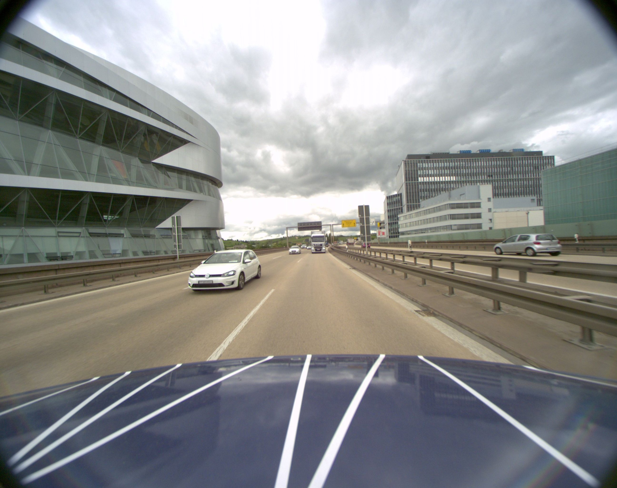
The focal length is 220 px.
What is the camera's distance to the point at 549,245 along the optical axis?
12782 millimetres

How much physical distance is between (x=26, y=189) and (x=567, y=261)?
5306 cm

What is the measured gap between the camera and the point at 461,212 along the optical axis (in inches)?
2922

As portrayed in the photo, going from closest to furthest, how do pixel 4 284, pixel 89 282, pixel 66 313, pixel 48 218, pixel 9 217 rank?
1. pixel 66 313
2. pixel 4 284
3. pixel 89 282
4. pixel 9 217
5. pixel 48 218

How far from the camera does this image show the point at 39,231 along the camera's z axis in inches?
1172

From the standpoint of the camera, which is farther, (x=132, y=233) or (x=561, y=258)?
(x=132, y=233)

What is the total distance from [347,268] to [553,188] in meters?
55.8

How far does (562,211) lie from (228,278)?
204ft

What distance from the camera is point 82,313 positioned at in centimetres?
604

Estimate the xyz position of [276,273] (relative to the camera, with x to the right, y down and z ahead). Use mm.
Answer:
(-2034, 1627, 13038)

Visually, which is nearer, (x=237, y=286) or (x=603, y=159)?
(x=237, y=286)

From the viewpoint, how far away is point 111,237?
123 feet

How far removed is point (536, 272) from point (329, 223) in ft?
220

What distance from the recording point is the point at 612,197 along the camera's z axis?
115 ft

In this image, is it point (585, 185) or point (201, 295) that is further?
point (585, 185)

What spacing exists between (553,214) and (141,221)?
8167 centimetres

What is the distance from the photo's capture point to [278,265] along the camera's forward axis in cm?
1814

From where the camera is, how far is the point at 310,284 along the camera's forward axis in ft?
30.0

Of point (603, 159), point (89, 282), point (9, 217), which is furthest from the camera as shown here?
point (603, 159)

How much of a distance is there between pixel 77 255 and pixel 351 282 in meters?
44.0

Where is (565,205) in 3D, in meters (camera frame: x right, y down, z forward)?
(48.65, -7.84, 41.13)

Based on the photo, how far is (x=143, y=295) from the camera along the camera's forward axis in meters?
8.06

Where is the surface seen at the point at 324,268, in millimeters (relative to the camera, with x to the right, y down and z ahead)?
(1012, 1457, 14436)
